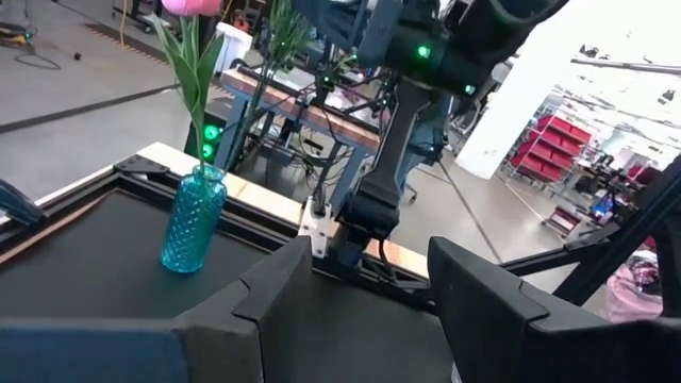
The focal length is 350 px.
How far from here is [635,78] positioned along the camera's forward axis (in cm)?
440.0

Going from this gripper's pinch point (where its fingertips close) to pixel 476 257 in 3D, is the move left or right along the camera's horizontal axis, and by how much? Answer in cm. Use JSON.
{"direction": "right", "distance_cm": 2.4}

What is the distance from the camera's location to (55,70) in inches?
108.68

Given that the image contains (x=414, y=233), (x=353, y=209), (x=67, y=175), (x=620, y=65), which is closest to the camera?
(x=353, y=209)

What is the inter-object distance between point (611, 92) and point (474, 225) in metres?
2.94

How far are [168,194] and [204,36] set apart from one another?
4.22 metres

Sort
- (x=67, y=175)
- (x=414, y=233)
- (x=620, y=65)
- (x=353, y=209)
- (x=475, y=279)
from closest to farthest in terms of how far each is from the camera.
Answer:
1. (x=475, y=279)
2. (x=353, y=209)
3. (x=67, y=175)
4. (x=414, y=233)
5. (x=620, y=65)

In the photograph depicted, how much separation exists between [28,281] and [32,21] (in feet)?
14.56

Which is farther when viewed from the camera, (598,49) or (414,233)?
(598,49)

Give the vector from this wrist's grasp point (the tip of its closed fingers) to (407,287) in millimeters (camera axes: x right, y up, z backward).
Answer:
(93, -131, -446)

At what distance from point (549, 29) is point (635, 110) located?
1612mm

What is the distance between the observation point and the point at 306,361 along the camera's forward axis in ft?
1.27

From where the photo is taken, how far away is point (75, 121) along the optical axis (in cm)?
224.2

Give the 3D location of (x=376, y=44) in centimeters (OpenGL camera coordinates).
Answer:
(2.7, 12.2, -27.8)

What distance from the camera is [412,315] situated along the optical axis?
53.2cm

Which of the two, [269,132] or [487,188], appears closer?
[269,132]

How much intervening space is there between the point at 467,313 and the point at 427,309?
51.2 centimetres

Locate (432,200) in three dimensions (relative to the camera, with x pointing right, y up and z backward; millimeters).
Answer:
(986, -67, -3791)

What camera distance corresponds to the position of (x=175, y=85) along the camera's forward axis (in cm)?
356.2

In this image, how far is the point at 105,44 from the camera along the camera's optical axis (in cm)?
372.6

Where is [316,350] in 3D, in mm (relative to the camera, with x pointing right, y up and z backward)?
(-31, -184, -406)

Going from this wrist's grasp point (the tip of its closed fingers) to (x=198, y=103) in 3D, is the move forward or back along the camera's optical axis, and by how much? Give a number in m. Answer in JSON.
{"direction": "forward", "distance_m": 0.216}

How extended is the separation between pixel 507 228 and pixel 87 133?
406.0 cm

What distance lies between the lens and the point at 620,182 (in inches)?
188.26

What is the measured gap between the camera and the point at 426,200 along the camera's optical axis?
370.8cm

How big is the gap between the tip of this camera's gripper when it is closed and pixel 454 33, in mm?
297
